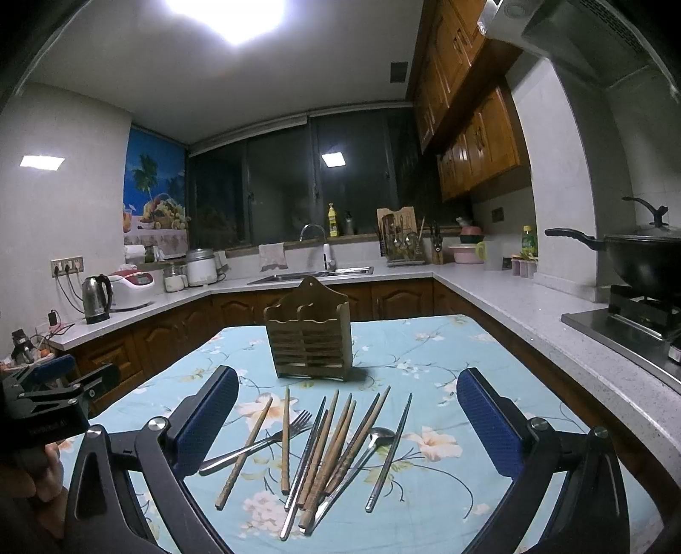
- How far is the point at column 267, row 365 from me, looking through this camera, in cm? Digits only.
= 54.5
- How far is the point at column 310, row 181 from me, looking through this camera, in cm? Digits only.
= 212.9
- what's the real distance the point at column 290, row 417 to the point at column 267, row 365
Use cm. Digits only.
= 21.4
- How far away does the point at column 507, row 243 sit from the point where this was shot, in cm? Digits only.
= 143.4
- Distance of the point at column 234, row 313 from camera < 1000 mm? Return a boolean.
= False
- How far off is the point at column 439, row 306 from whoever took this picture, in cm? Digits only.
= 132.2
